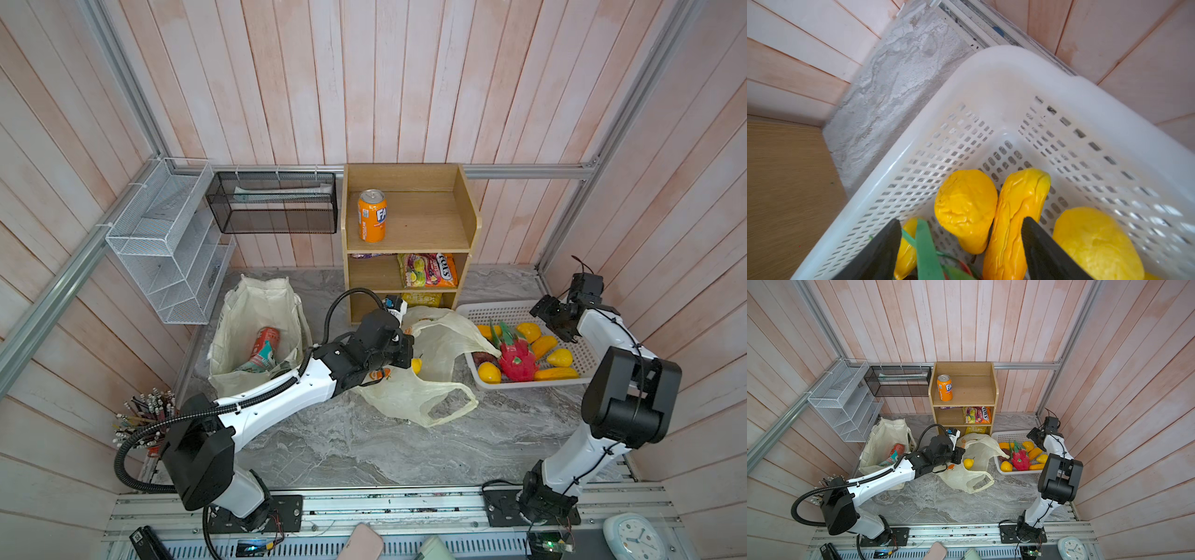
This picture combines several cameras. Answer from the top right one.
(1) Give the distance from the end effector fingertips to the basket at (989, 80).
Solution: Around 9.7 cm to the basket at (989, 80).
